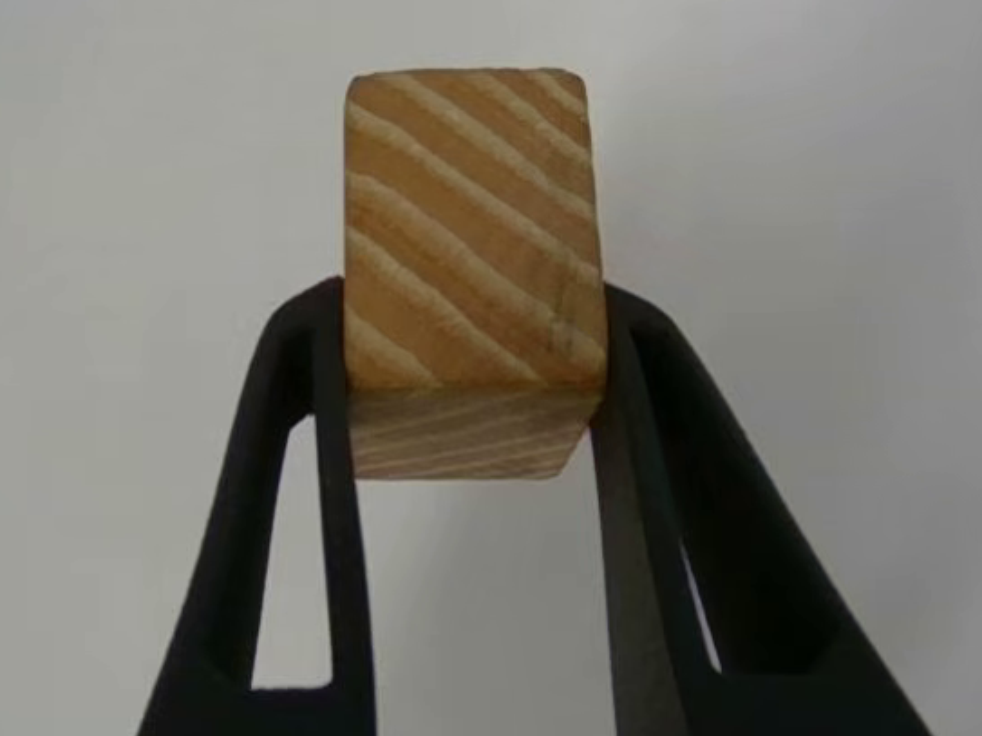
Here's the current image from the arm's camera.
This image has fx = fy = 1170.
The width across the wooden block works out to 2.5 centimetres.
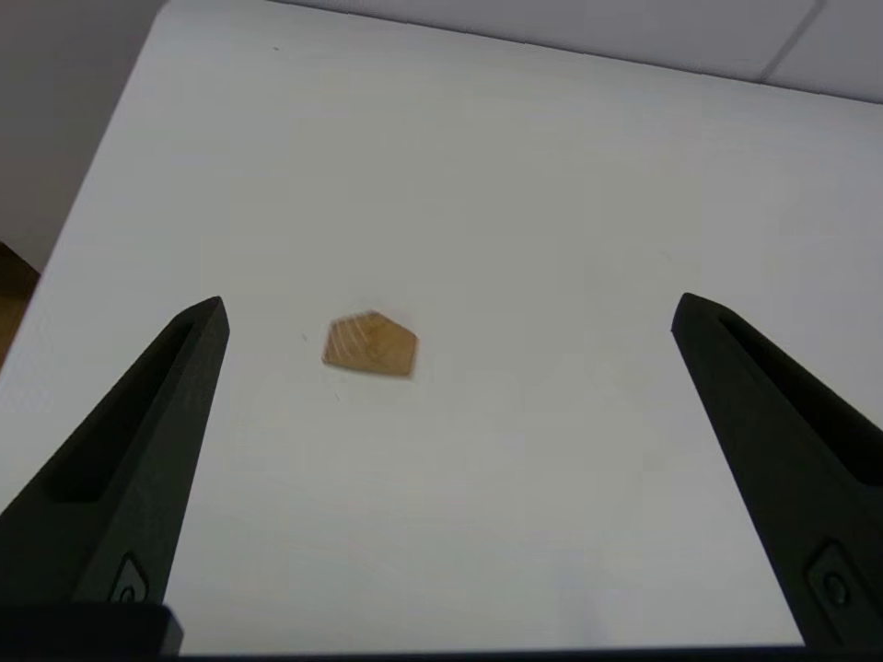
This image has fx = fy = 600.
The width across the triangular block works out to 3.3 centimetres.
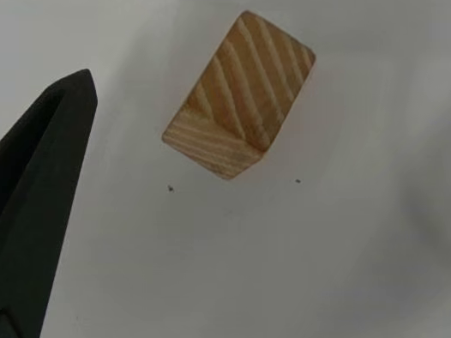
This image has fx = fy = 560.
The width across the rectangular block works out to 2.5 centimetres.
